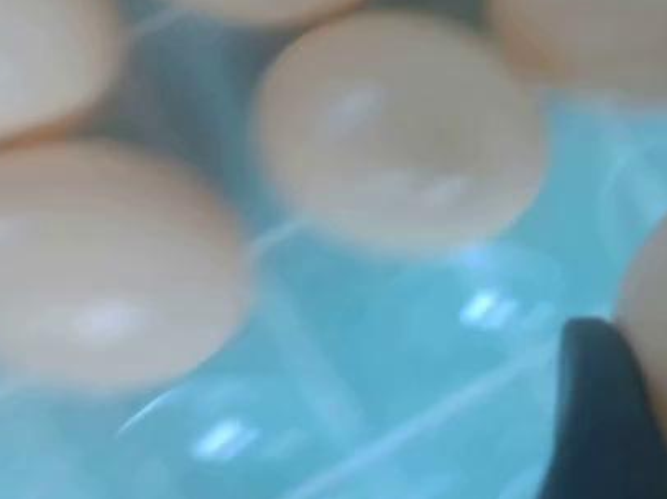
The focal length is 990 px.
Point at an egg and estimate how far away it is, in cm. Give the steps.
Pixel: (89, 266)
Edges: (76, 143), (97, 391)
Size in the image = sqrt((97 - 76)**2 + (391 - 143)**2) = 249 px
Physical size ~ 4.1 cm
Distance = focal length * physical size / size in the image = 990 * 4.1 / 249 = 16.3 cm
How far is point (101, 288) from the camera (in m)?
0.157
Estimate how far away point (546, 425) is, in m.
0.205
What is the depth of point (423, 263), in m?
0.203
